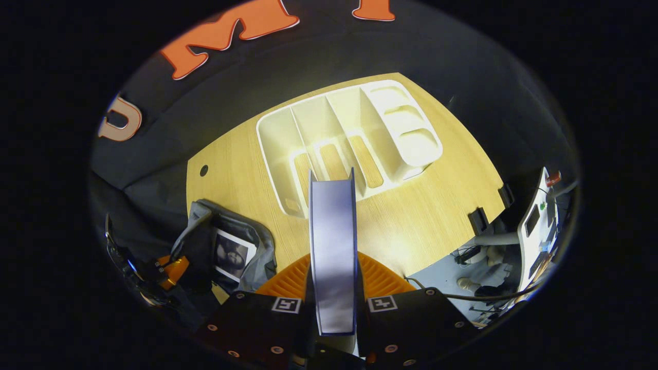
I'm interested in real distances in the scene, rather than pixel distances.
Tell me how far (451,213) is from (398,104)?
331 mm

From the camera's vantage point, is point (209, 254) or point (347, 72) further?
point (347, 72)

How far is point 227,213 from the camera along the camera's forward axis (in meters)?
0.424

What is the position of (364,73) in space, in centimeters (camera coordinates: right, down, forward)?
(13.3, -51.4, 48.2)

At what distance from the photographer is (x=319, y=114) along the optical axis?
13.51 inches

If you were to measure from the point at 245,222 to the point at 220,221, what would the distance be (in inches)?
3.68

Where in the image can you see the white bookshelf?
(349,139)

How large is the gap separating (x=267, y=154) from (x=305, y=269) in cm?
26.5

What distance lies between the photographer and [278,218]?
1.388 ft

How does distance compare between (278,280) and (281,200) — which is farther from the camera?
(281,200)

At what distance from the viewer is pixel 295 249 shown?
0.392 m

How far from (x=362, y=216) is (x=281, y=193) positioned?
0.644 feet

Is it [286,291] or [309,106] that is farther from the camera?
[309,106]

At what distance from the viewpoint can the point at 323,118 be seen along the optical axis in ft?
1.186

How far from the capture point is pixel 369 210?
0.386m

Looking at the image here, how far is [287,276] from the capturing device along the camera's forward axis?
103 mm

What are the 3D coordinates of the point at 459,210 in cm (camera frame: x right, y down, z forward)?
(35.2, 6.6, 34.2)

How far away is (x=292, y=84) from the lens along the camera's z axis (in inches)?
17.44
